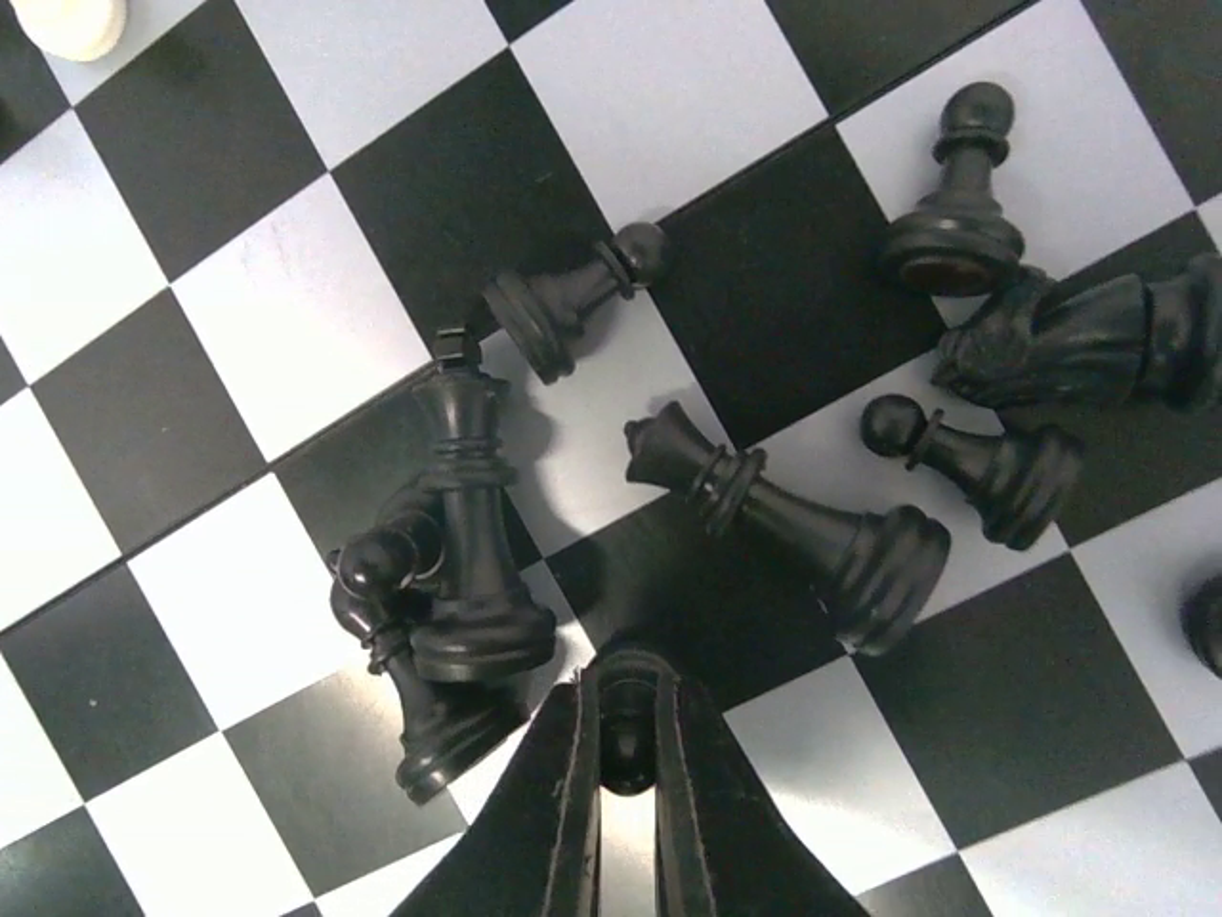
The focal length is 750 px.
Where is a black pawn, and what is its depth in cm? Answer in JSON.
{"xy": [951, 247], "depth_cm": 8.3}
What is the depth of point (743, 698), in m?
0.105
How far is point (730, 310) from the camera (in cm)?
10.1
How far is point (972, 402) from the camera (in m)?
0.093
